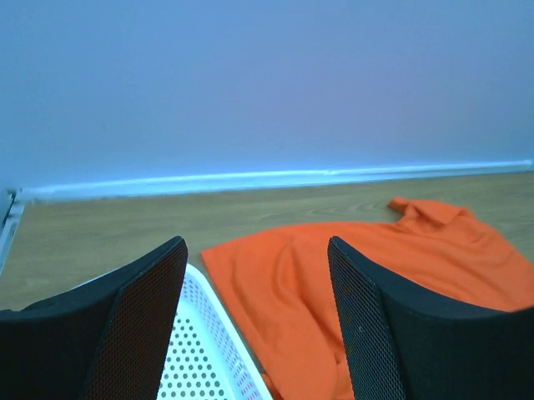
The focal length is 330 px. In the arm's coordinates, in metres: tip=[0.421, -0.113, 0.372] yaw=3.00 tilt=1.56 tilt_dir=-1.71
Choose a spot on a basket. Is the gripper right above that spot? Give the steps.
Basket: at (210, 366)
Where the gripper would land: (239, 378)
Offset right in the picture: about -0.039 m
Offset up in the picture: about 0.022 m
Picture right, in the arm's axes = (cos(yaw), sin(yaw)) = (cos(3.00), sin(3.00)) = (-0.990, 0.141)
Picture up, in the arm's axes = (-sin(yaw), cos(yaw)) = (-0.141, -0.990)
Move = offset right * picture right + offset up * picture up = -0.039 * (-0.990, 0.141) + 0.022 * (-0.141, -0.990) = (0.036, -0.027) m
Goal = tip + move = (0.421, -0.113) + (0.036, -0.027) = (0.457, -0.140) m
Length of the move = sqrt(0.036^2 + (-0.027)^2) = 0.045 m
Lined up (within 0.02 m)? 0.045 >= 0.02, so no
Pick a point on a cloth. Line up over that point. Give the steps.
Cloth: at (269, 274)
Where the gripper would land: (239, 378)
Offset right in the picture: about 0.042 m
Offset up in the picture: about 0.163 m
Picture right, in the arm's axes = (cos(yaw), sin(yaw)) = (cos(3.00), sin(3.00)) = (-0.990, 0.141)
Picture up, in the arm's axes = (-sin(yaw), cos(yaw)) = (-0.141, -0.990)
Move = offset right * picture right + offset up * picture up = 0.042 * (-0.990, 0.141) + 0.163 * (-0.141, -0.990) = (-0.065, -0.155) m
Goal = tip + move = (0.421, -0.113) + (-0.065, -0.155) = (0.356, -0.268) m
Length of the move = sqrt((-0.065)^2 + (-0.155)^2) = 0.168 m
Lined up before the move (within 0.02 m)? 0.168 >= 0.02, so no
